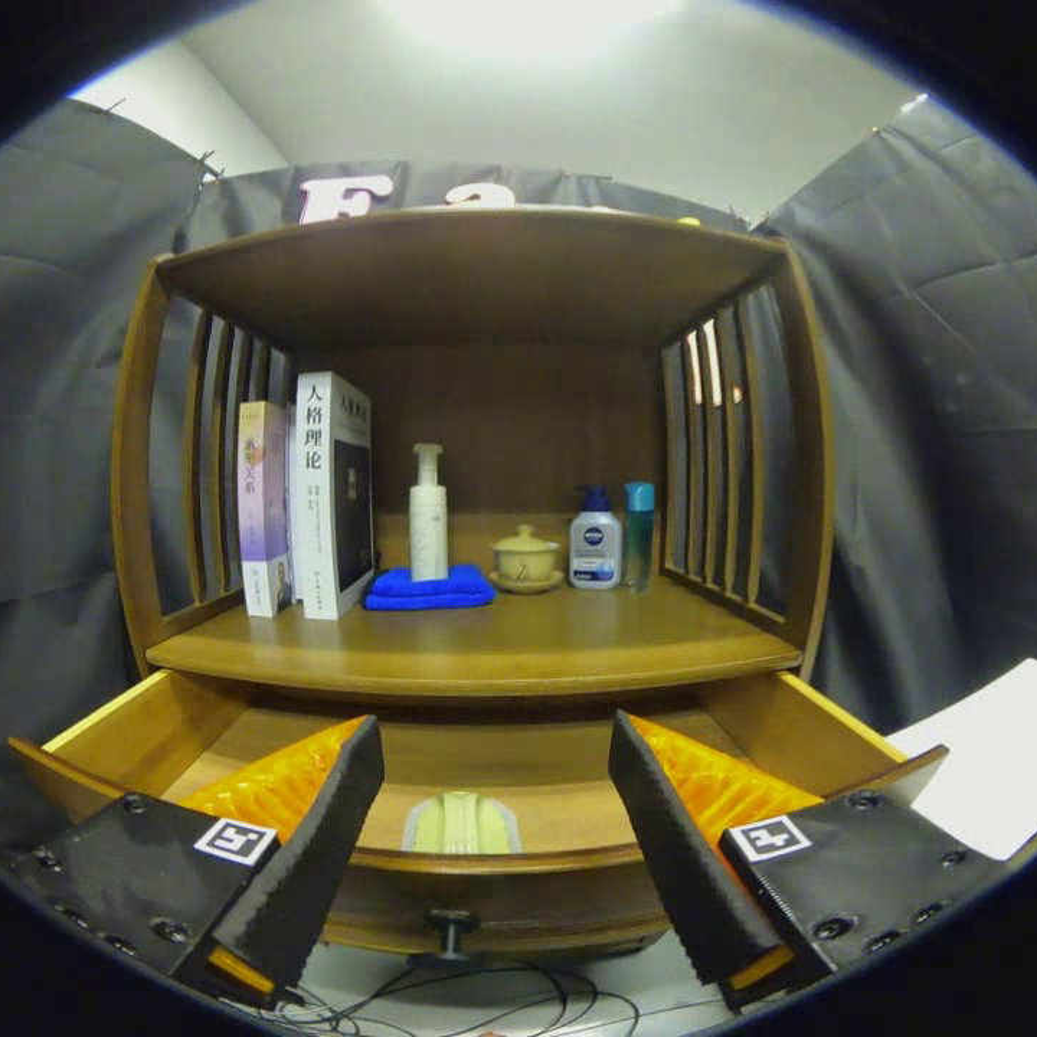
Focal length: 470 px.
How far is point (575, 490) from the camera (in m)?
0.628
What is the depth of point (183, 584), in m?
0.775
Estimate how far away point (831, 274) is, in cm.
87.0
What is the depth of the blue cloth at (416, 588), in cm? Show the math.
Real size: about 12.7 cm
Endpoints: (368, 591), (491, 585)
Size in pixels = sqrt((491 - 368)^2 + (591 - 585)^2) = 123 px
Distance = focal length * real size / size in pixels = 470 * 12.7 / 123 = 48.5 cm
